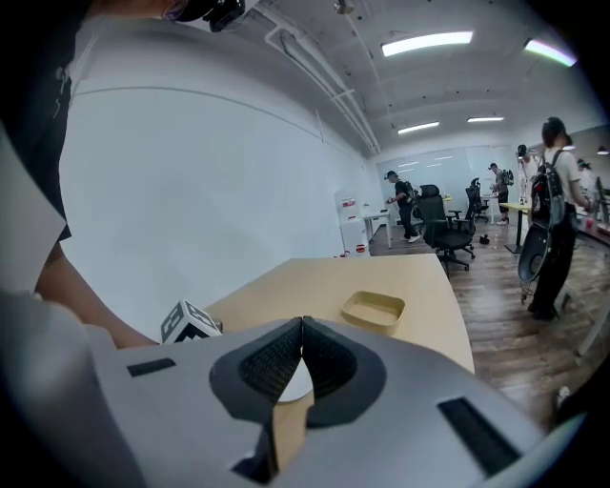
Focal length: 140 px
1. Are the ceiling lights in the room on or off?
They are on
2. What distance is pixel x=341, y=140 from the camera at? A rough figure will do.
8 ft
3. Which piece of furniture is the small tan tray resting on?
The small tan tray is on the light wooden table.
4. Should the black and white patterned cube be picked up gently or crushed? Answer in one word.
Gently
